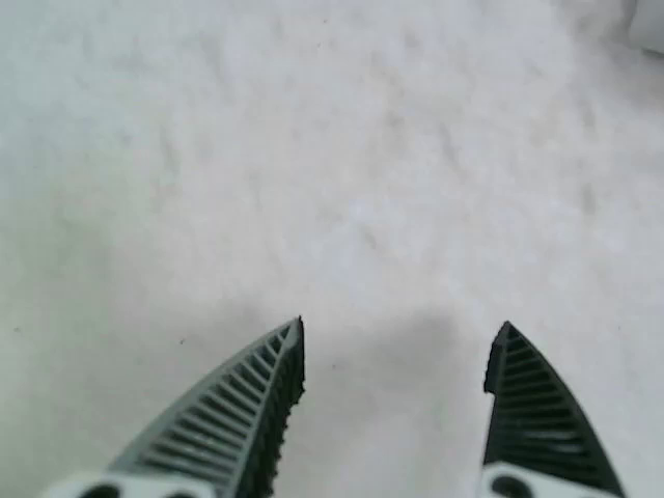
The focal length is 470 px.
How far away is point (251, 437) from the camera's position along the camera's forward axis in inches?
3.42

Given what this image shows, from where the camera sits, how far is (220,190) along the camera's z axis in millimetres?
150

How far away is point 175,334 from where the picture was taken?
0.143m

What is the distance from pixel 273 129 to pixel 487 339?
9.2 centimetres

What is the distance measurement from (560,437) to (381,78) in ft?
0.369

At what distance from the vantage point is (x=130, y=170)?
0.155 meters

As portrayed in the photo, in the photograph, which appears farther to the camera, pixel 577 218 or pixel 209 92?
pixel 209 92

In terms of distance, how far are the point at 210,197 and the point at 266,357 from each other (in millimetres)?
61

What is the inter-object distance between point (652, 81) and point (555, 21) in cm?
3.4

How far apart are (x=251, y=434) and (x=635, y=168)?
12.6 centimetres

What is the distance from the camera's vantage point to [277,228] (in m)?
0.145

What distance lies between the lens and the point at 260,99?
15.4cm

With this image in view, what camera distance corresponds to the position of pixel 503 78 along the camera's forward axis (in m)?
0.145

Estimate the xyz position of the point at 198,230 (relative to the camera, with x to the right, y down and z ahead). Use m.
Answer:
(-0.043, -0.006, 0.148)

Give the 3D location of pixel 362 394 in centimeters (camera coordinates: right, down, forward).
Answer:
(0.8, 4.2, 13.4)

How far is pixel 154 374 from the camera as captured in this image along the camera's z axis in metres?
0.142

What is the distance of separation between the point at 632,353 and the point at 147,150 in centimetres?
15.7

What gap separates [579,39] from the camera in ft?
0.472

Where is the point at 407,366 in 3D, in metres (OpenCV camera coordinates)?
(0.021, 0.034, 0.133)

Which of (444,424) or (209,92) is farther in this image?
(209,92)
